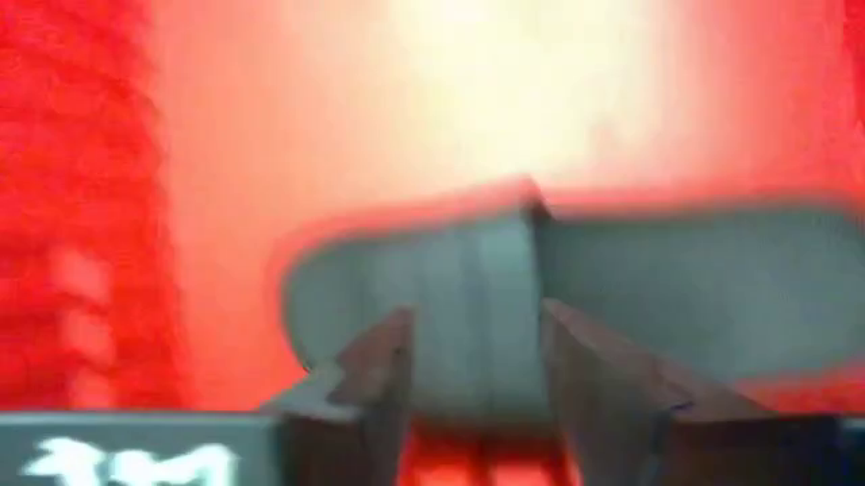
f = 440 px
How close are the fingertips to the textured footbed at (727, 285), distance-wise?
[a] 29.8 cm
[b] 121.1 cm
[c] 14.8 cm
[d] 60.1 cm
c
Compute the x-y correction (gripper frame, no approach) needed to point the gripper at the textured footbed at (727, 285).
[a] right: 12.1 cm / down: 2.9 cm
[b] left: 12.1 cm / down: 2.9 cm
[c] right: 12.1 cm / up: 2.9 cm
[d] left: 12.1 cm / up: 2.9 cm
a
